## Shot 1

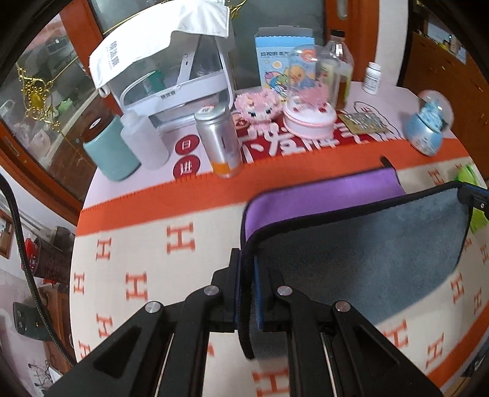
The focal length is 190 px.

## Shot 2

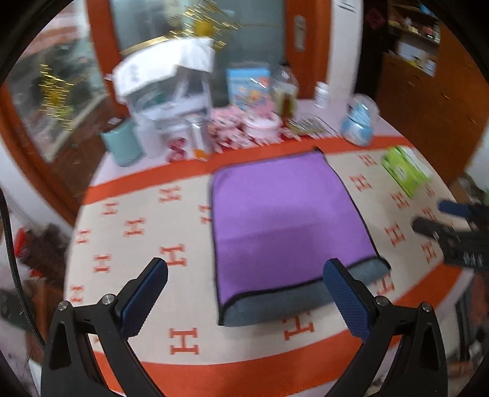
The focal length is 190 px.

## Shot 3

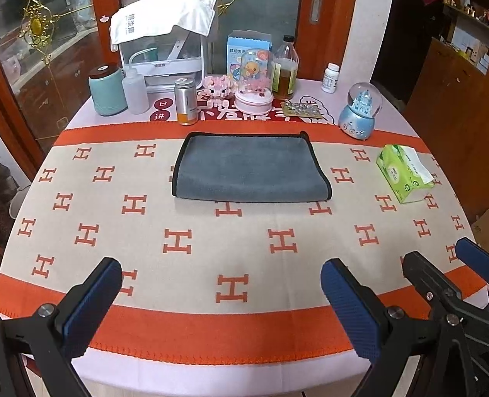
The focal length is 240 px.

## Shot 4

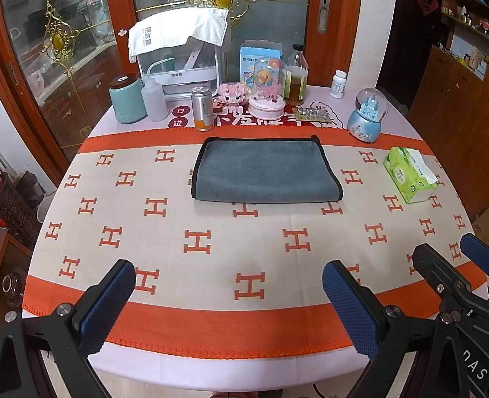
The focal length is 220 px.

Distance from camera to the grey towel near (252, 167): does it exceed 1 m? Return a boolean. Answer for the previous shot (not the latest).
false
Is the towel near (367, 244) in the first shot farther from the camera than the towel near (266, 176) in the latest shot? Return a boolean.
false
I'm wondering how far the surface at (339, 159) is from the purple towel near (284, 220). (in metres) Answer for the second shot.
0.254 m
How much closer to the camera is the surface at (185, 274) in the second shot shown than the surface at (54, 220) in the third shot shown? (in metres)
0.074 m
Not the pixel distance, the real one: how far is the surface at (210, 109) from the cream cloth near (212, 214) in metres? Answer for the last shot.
0.279 m
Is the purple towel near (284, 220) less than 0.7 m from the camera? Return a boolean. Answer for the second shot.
true
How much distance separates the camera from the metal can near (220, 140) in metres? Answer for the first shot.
0.245 m
